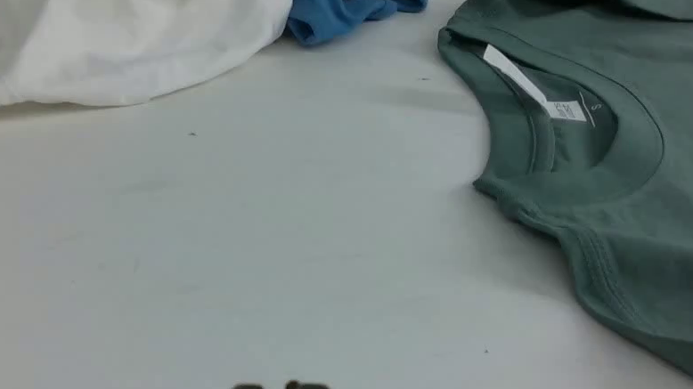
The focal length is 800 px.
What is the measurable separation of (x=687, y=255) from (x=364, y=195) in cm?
13.5

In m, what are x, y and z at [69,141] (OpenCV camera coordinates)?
(-0.138, -0.027, 0.392)

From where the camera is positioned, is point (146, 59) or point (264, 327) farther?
point (146, 59)

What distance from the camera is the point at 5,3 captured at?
42.6cm

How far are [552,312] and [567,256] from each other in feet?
0.106

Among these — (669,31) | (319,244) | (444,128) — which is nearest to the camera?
(319,244)

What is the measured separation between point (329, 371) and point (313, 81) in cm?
20.9

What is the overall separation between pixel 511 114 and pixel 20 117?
257mm

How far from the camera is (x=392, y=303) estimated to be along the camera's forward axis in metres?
0.322

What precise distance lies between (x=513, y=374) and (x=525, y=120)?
0.573ft

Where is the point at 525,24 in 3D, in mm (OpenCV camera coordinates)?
(109, -104, 517)

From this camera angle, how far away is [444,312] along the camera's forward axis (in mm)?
320

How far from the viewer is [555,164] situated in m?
0.405

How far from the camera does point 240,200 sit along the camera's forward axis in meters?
0.366

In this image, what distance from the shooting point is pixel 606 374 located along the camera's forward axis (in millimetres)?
303

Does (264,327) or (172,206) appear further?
(172,206)

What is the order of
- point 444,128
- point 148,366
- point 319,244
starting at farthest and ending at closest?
point 444,128 → point 319,244 → point 148,366

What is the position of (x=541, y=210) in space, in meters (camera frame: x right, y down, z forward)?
(0.086, 0.008, 0.371)

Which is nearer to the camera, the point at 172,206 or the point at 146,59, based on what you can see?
the point at 172,206

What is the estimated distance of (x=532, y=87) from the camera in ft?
1.486

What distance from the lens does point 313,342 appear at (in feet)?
0.991

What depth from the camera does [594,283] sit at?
1.111 feet

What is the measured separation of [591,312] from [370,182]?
0.380ft
